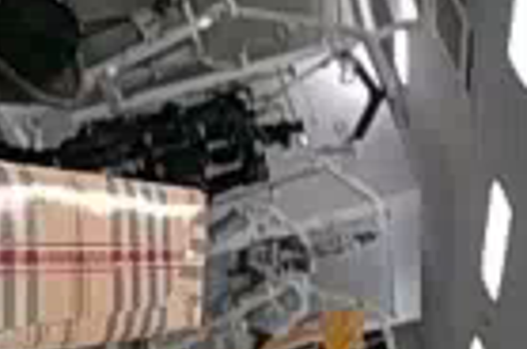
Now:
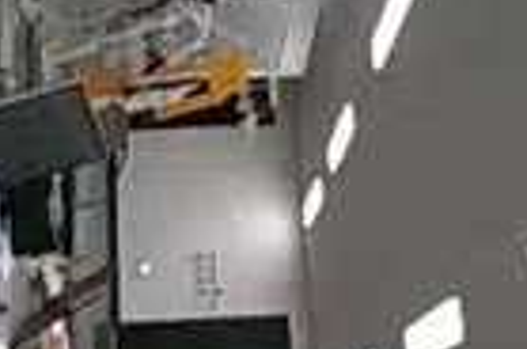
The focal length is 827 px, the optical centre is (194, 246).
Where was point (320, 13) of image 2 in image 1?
[422, 254]
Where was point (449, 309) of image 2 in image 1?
out of view
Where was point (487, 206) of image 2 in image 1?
out of view
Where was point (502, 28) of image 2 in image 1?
out of view
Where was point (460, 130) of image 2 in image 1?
out of view
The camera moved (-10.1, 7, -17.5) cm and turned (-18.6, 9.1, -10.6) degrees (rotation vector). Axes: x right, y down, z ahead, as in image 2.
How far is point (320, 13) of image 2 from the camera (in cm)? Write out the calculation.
Same point in image 1: (422, 254)
Lens distortion: small
Corrected for the turn = (422, 254) rotated by (18.6, -9.1, 10.6) degrees = (312, 13)
Shift in x = 312 - 320 = -8 px, too small to triangulate
Estimated depth ≈ 877.5 cm
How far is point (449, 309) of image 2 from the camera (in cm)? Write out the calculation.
Same point in image 1: out of view, so can't triangulate
Estimated depth ≈ 521.3 cm
